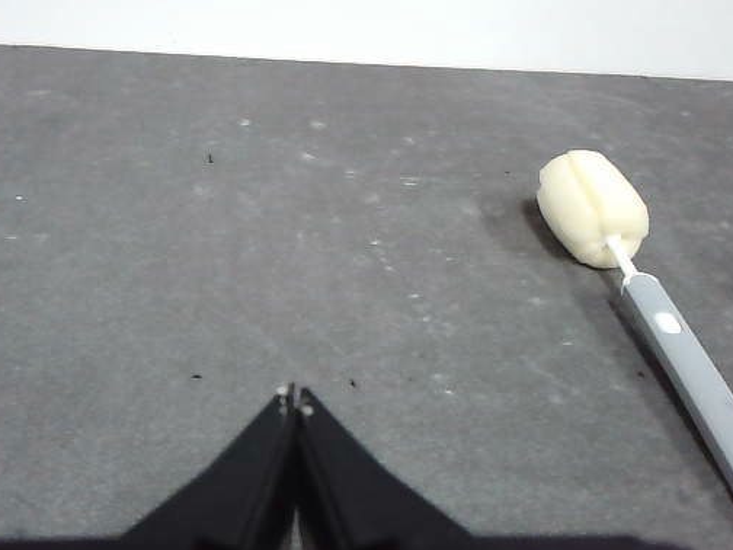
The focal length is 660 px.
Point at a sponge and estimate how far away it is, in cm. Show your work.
Location: (585, 197)
Edges: (552, 161), (631, 256)
Size in pixels = √((631 − 552)² + (256 − 161)²) = 124 px
Real size ≈ 8.1 cm
Depth = focal length × real size ÷ size in pixels = 660 × 8.1 ÷ 124 = 43.1 cm
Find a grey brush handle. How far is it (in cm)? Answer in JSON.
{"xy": [711, 403], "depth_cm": 29.2}
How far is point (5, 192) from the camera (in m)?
0.435
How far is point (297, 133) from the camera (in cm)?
56.0
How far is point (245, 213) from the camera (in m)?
0.437
